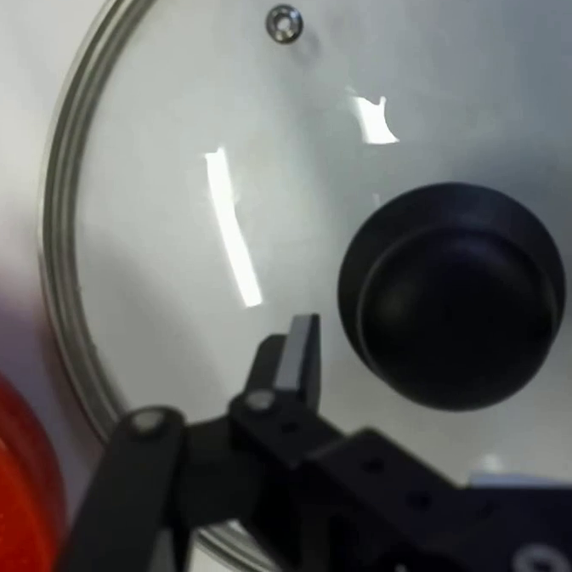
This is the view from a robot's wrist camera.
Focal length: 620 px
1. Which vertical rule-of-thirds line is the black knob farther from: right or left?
Left.
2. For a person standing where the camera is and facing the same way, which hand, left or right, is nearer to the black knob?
Right.
